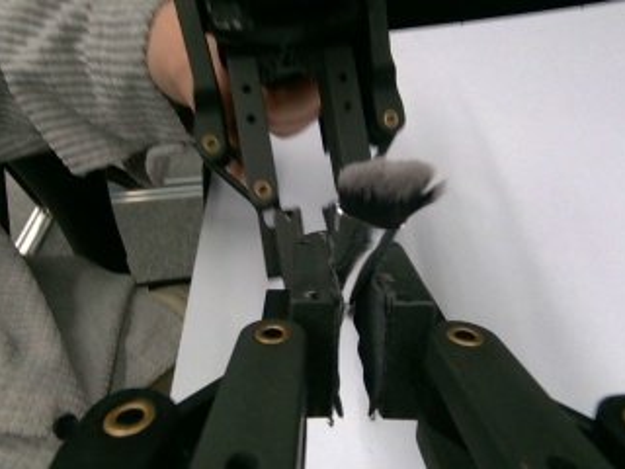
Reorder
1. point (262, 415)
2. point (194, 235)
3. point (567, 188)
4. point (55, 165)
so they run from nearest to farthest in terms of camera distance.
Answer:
point (262, 415)
point (567, 188)
point (55, 165)
point (194, 235)

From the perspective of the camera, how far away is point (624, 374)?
0.21 meters

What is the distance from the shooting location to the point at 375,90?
0.487 ft

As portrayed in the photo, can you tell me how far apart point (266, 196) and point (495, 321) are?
15.3 centimetres

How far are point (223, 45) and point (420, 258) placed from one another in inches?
6.84

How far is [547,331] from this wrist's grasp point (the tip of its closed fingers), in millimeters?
170

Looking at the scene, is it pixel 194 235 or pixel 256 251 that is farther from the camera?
pixel 194 235

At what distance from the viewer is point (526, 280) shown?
0.813ft

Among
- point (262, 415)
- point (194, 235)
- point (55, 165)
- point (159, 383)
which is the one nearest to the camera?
point (262, 415)

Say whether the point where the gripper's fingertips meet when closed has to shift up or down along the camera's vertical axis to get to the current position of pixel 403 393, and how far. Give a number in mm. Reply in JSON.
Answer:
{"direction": "down", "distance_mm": 21}

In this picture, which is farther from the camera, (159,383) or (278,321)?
(159,383)

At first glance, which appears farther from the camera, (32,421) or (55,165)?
(55,165)

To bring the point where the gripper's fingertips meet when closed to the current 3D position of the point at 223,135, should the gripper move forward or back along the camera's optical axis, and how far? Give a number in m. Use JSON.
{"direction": "forward", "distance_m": 0.037}

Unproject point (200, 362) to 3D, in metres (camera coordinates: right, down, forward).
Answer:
(-0.064, 0.073, 0.240)

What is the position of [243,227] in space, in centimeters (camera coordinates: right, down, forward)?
(-5.0, -0.5, 30.4)

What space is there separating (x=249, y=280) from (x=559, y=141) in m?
0.25

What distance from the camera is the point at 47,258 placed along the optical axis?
387 mm

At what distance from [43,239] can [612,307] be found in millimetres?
1146

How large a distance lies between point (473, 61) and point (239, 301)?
316mm

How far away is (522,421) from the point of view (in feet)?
0.18

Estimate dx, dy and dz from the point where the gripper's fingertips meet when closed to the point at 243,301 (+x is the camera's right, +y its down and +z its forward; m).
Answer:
(-0.049, 0.033, 0.150)

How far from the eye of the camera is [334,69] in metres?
0.15

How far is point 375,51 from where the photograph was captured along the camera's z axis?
14.6 cm

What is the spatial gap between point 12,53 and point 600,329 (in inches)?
14.56

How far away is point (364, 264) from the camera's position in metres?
0.08

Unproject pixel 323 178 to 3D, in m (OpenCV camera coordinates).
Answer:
(0.008, -0.042, 0.323)

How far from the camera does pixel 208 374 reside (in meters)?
0.23
